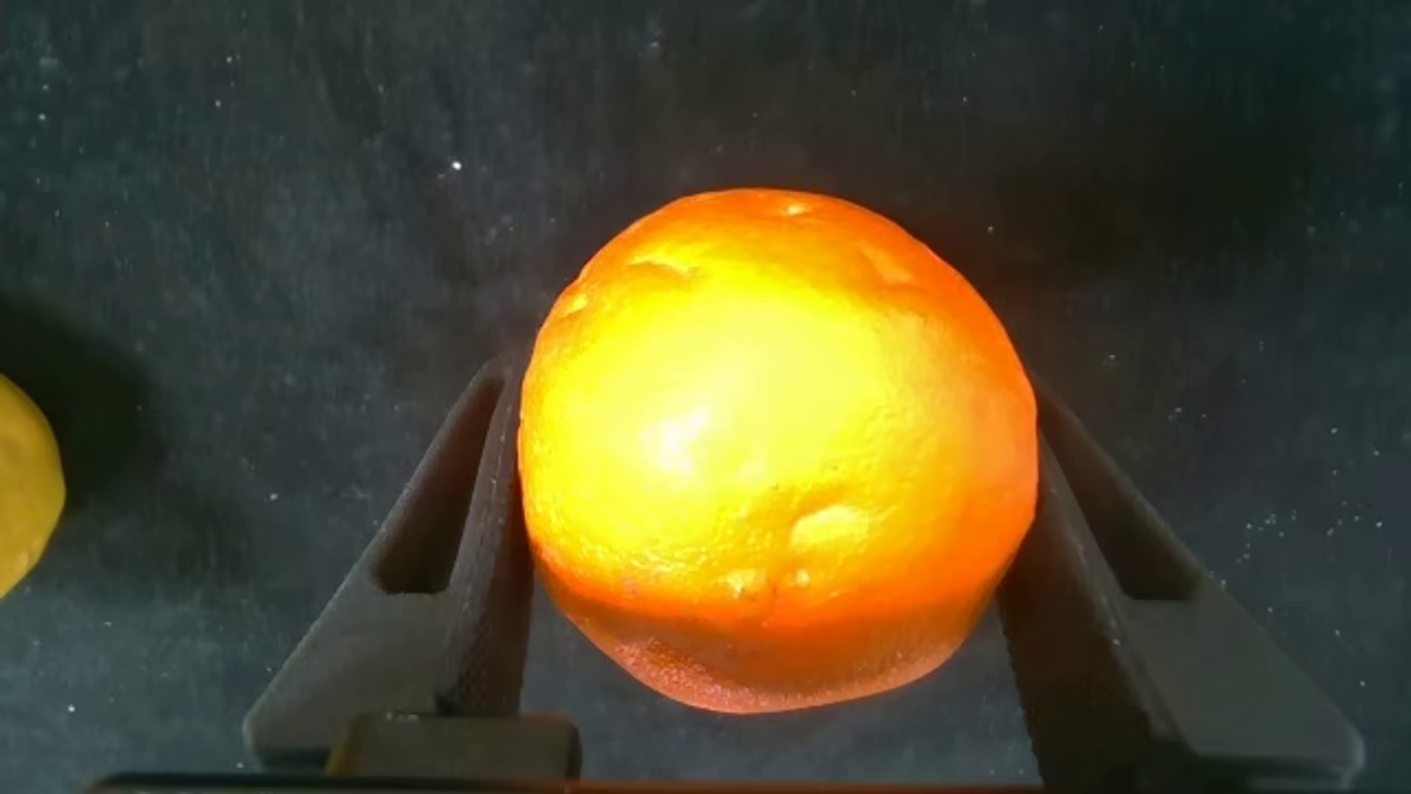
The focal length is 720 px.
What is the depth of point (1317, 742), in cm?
6.7
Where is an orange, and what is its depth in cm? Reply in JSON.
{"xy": [781, 426], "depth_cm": 7.6}
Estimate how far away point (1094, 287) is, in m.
0.128
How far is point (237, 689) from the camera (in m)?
0.175
